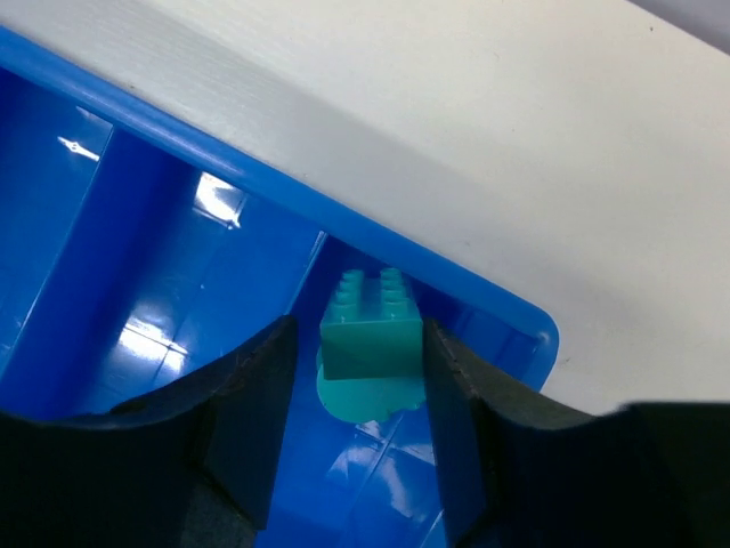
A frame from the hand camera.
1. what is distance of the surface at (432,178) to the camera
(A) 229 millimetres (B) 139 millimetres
A
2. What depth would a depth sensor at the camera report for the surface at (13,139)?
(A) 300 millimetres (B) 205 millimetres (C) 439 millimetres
B
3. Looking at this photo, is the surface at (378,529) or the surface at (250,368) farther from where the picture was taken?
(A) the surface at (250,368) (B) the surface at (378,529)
B
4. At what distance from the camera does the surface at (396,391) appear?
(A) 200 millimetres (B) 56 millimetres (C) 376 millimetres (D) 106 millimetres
A
